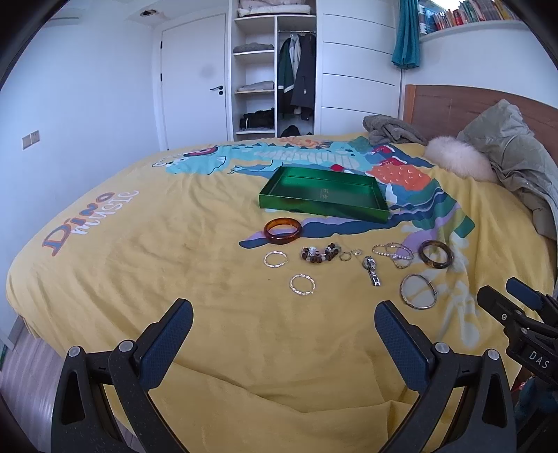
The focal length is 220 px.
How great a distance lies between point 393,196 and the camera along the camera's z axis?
21.13 inches

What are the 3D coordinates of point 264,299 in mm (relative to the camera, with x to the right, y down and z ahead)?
(-28, 88, 299)

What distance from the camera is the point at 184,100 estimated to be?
1.917m

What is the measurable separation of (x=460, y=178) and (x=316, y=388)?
662 millimetres

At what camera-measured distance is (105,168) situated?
4.599ft

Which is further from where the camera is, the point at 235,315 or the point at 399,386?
the point at 235,315

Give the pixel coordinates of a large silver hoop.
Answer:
(418,291)

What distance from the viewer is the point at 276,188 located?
0.587 metres

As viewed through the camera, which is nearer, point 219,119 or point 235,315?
point 235,315

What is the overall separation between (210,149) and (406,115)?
1406mm

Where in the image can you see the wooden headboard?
(450, 104)

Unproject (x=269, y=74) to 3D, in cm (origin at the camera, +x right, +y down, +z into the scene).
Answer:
(-14.8, -168.4, 175.1)

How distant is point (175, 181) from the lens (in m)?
0.656

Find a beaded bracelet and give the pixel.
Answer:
(319, 253)

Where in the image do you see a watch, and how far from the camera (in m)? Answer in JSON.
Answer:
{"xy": [371, 270], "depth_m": 0.338}

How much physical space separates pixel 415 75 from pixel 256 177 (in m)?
1.561

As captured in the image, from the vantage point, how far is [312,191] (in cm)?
57.6

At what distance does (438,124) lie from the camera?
893mm

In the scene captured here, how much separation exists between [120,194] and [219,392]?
75.1cm

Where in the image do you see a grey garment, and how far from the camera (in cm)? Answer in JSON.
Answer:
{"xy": [390, 130], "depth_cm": 86.5}

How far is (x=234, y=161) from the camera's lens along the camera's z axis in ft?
2.678

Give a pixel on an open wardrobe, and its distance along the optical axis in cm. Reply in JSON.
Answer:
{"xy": [275, 70], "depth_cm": 138.6}

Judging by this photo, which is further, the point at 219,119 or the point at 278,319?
the point at 219,119
